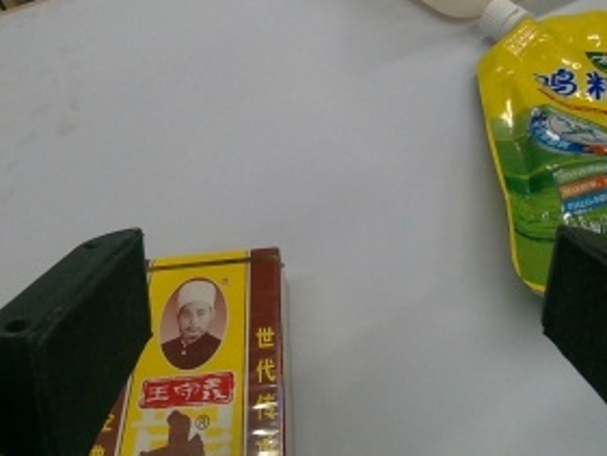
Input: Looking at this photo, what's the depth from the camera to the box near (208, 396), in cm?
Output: 13.9cm.
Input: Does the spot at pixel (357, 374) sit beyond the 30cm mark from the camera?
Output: No.
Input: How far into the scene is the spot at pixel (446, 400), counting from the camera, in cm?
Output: 15.4cm.
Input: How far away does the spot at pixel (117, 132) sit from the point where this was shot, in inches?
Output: 10.1in.
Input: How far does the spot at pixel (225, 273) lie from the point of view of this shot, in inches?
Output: 6.5in.
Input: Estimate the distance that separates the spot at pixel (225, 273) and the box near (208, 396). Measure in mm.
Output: 43mm.
